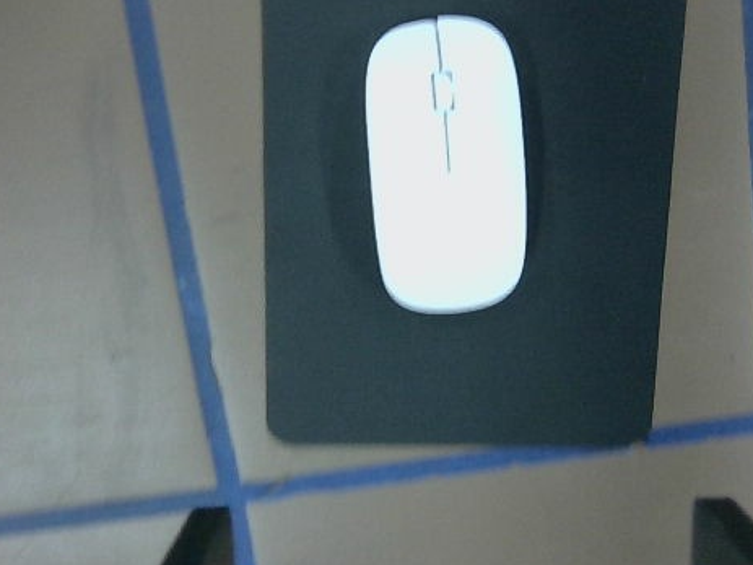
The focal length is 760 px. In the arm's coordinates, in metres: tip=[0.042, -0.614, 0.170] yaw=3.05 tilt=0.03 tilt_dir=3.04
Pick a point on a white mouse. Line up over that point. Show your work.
White mouse: at (443, 100)
Going straight down, the gripper lands at: (417, 332)
Error right in the picture ≈ 0.012 m
Error up in the picture ≈ 0.099 m
Picture right, in the arm's axes = (cos(yaw), sin(yaw)) = (cos(3.05), sin(3.05)) = (-0.996, 0.091)
Picture up, in the arm's axes = (-sin(yaw), cos(yaw)) = (-0.091, -0.996)
Move = error right × picture right + error up × picture up = 0.012 × (-0.996, 0.091) + 0.099 × (-0.091, -0.996) = (-0.021, -0.098) m
Goal = tip + move = (0.042, -0.614) + (-0.021, -0.098) = (0.021, -0.712) m
Distance to move = √((-0.021)² + (-0.098)²) = 0.100 m
Lined up before moving (within 0.02 m)? 0.100 ≥ 0.02, so no
